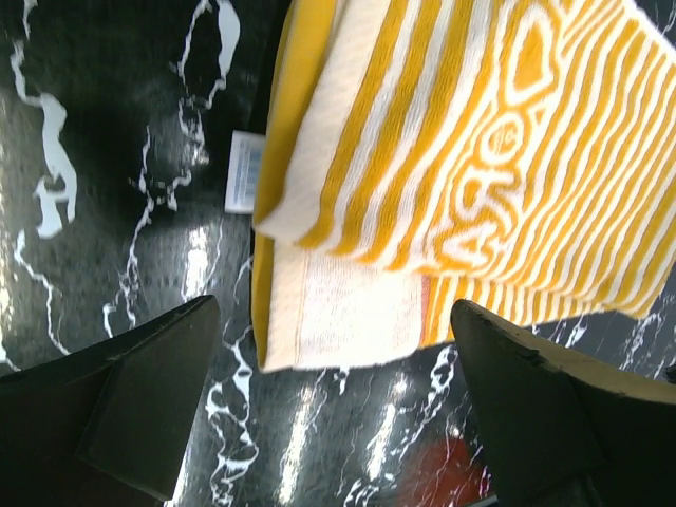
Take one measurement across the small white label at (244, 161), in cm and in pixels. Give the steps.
True size ≈ 3.6 cm
Edge pixels: (238, 212), (249, 133)
Size in pixels = √((249 − 238)² + (212 − 133)²) = 80 px
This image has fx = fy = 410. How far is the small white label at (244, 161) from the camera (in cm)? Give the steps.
Depth = focal length × true size / size in pixels = 410 × 3.6 / 80 = 18.4 cm
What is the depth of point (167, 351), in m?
0.11
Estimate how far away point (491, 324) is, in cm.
11.7
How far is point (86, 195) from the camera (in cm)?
16.0
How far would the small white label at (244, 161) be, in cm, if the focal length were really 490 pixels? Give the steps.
Depth = focal length × true size / size in pixels = 490 × 3.6 / 80 = 22.1 cm
